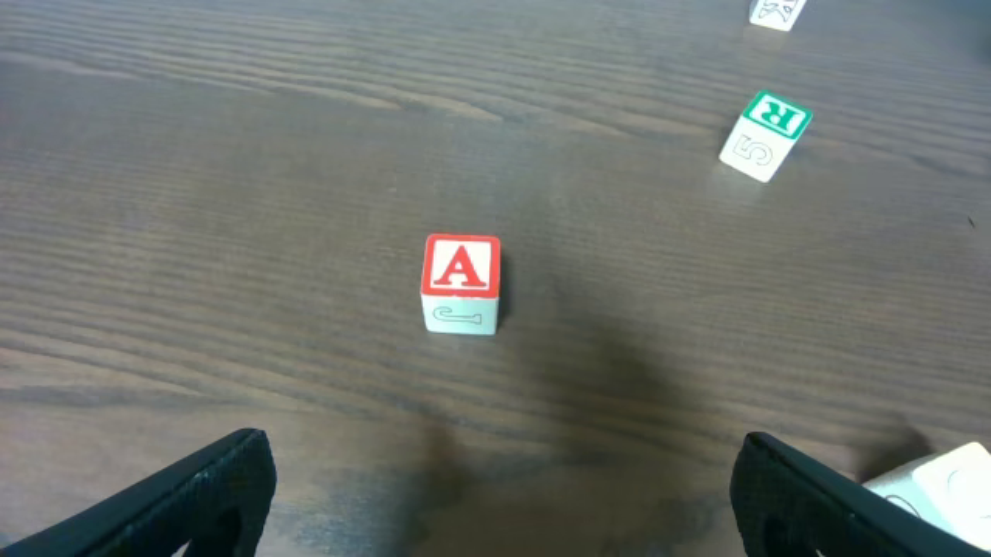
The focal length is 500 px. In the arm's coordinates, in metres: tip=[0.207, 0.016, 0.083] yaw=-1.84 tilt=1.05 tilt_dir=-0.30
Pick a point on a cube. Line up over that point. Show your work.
Cube: pixel (937, 486)
Going straight down, the gripper lands at: (482, 531)
Error right in the picture ≈ 0.145 m
Error up in the picture ≈ 0.010 m
Picture right, in the arm's axes = (cos(yaw), sin(yaw)) = (cos(-1.84), sin(-1.84)) = (-0.266, -0.964)
Picture up, in the arm's axes = (-sin(yaw), cos(yaw)) = (0.964, -0.266)
Move = error right × picture right + error up × picture up = 0.145 × (-0.266, -0.964) + 0.010 × (0.964, -0.266) = (-0.029, -0.142) m
Target = tip + move = (0.207, 0.016) + (-0.029, -0.142) = (0.178, -0.126) m
Length of the move = √((-0.029)² + (-0.142)²) = 0.145 m
Lined up to begin with (within 0.02 m)? 0.145 ≥ 0.02, so no
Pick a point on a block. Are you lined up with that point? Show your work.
Block: pixel (459, 285)
Going straight down, the gripper lands at: (482, 531)
Error right in the picture ≈ -0.012 m
Error up in the picture ≈ 0.081 m
Picture right, in the arm's axes = (cos(yaw), sin(yaw)) = (cos(-1.84), sin(-1.84)) = (-0.266, -0.964)
Picture up, in the arm's axes = (-sin(yaw), cos(yaw)) = (0.964, -0.266)
Move = error right × picture right + error up × picture up = -0.012 × (-0.266, -0.964) + 0.081 × (0.964, -0.266) = (0.081, -0.010) m
Target = tip + move = (0.207, 0.016) + (0.081, -0.010) = (0.288, 0.006) m
Length of the move = √(0.081² + (-0.010)²) = 0.082 m
Lined up (within 0.02 m)? 0.082 ≥ 0.02, so no
